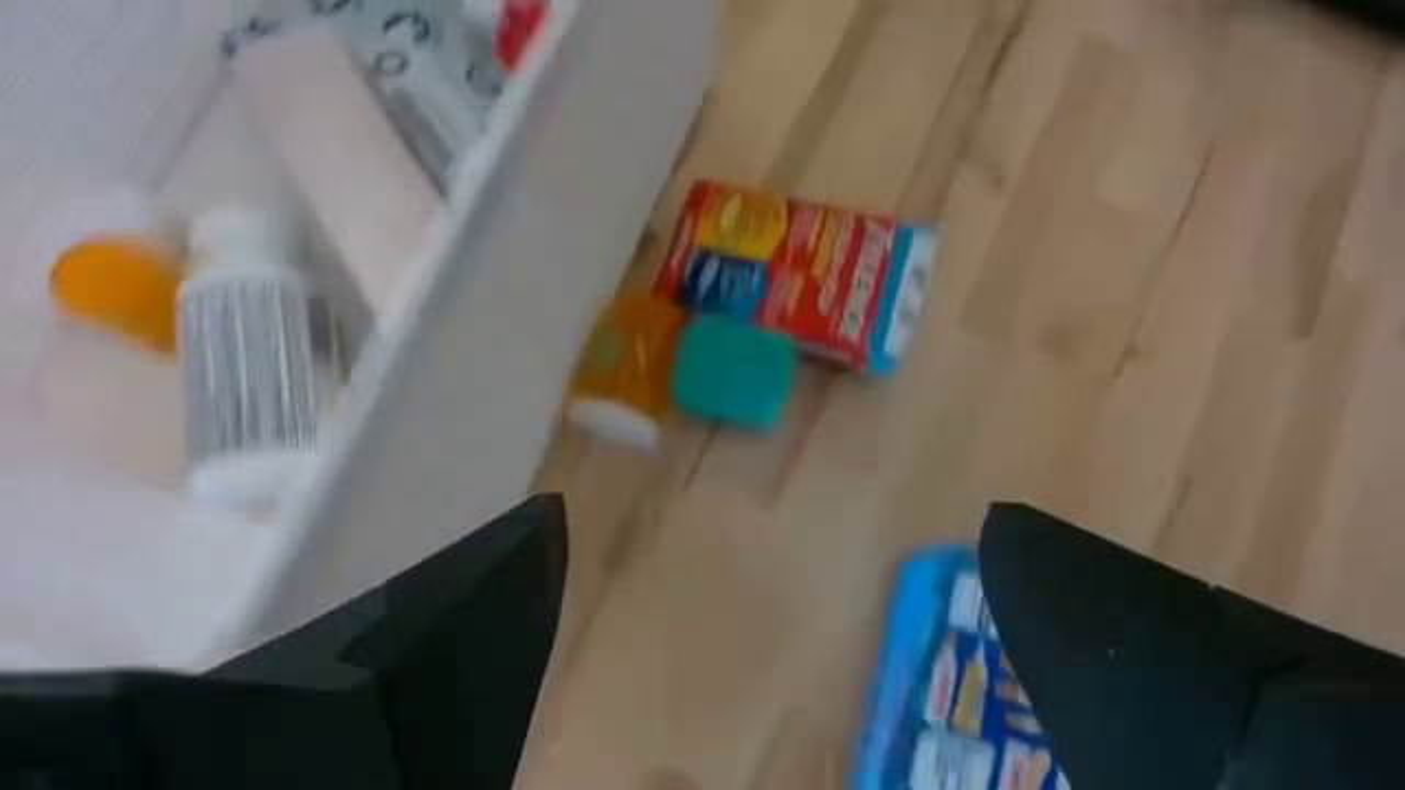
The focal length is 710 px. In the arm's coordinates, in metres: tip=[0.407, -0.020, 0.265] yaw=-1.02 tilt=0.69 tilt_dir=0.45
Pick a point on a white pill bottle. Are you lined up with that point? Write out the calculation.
White pill bottle: pixel (238, 350)
Where the gripper would land if lowered straight down: (691, 610)
Gap right in the image ≈ -0.187 m
Gap up in the image ≈ 0.096 m
Image right, in the arm's axes = (cos(yaw), sin(yaw)) = (cos(-1.02), sin(-1.02)) = (0.523, -0.852)
Image up, in the arm's axes = (-sin(yaw), cos(yaw)) = (0.852, 0.523)
Move = gap right × image right + gap up × image up = -0.187 × (0.523, -0.852) + 0.096 × (0.852, 0.523) = (-0.016, 0.210) m
New position = tip + move = (0.407, -0.020) + (-0.016, 0.210) = (0.391, 0.190) m
Distance to move = √((-0.016)² + 0.210²) = 0.211 m
Lined up (within 0.02 m)? 0.211 ≥ 0.02, so no
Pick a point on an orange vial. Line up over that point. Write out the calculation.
Orange vial: pixel (115, 290)
Where the gripper would land if lowered straight down: (691, 610)
Gap right in the image ≈ -0.251 m
Gap up in the image ≈ 0.127 m
Image right, in the arm's axes = (cos(yaw), sin(yaw)) = (cos(-1.02), sin(-1.02)) = (0.523, -0.852)
Image up, in the arm's axes = (-sin(yaw), cos(yaw)) = (0.852, 0.523)
Move = gap right × image right + gap up × image up = -0.251 × (0.523, -0.852) + 0.127 × (0.852, 0.523) = (-0.023, 0.280) m
New position = tip + move = (0.407, -0.020) + (-0.023, 0.280) = (0.384, 0.260) m
Distance to move = √((-0.023)² + 0.280²) = 0.281 m
Already lined up (within 0.02 m)? 0.281 ≥ 0.02, so no
